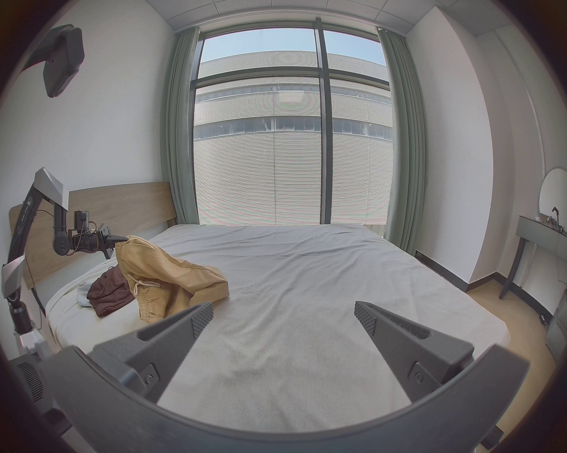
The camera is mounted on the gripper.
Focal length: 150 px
- Tell which is farther away: the point at x=326, y=363 or the point at x=394, y=172.
- the point at x=394, y=172
- Looking at this photo, what's the depth of the point at x=383, y=151? A rough figure will do.
- 1323 mm
- How far is it from the point at x=285, y=269 over to the point at x=319, y=218? A rough figure will do.
- 1058 mm
- Which has the larger distance to the camera, the point at x=325, y=306 or the point at x=319, y=218?
- the point at x=319, y=218
- Which of the point at x=369, y=234 and the point at x=285, y=269 is the camera farther from?
- the point at x=369, y=234
- how far the point at x=369, y=234 from the point at x=325, y=306
A rough figure will do.
- 927 mm
- If I drew a straight line from the point at x=383, y=151 to the point at x=326, y=363, how long would it be? A rough figure will do.
- 1795 mm
